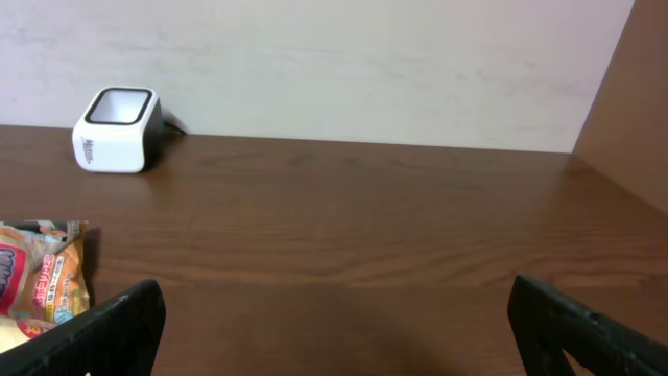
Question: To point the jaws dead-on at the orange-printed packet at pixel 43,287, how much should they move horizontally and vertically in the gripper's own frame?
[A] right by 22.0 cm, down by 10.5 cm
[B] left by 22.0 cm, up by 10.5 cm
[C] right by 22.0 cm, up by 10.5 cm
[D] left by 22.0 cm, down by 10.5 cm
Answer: D

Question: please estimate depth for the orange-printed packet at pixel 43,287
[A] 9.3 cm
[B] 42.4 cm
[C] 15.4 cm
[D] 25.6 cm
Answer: D

